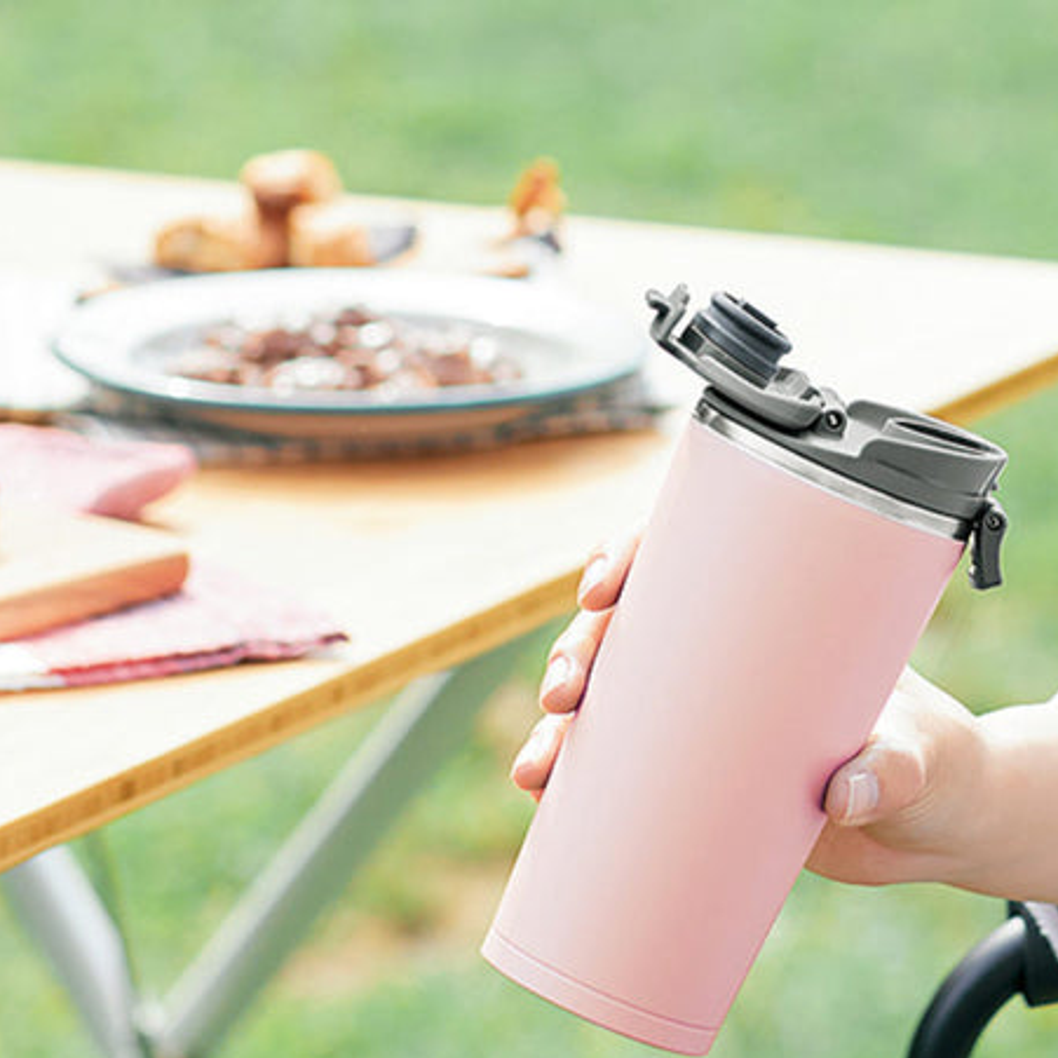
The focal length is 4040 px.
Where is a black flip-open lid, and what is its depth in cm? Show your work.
Location: (836, 423)
Endpoints: (648, 301), (1005, 521)
Span in pixels = sqrt((1005 - 648)^2 + (521 - 301)^2) = 419 px
Real span ≈ 10.9 cm
Distance = focal length * real span / span in pixels = 4040 * 10.9 / 419 = 105.1 cm
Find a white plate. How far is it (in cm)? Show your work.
Location: (421, 299)
Endpoints: (55, 346), (646, 346)
Span in pixels = 646 - 55 = 591 px
Real span ≈ 22.6 cm
Distance = focal length * real span / span in pixels = 4040 * 22.6 / 591 = 154.5 cm
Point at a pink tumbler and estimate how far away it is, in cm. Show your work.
Location: (737, 683)
Endpoints: (597, 1021), (864, 402)
Span in pixels = sqrt((864 - 597)^2 + (1021 - 402)^2) = 674 px
Real span ≈ 18.2 cm
Distance = focal length * real span / span in pixels = 4040 * 18.2 / 674 = 109.1 cm
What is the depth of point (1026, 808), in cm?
123.7
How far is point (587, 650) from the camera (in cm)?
113.2
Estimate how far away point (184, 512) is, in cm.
138.8
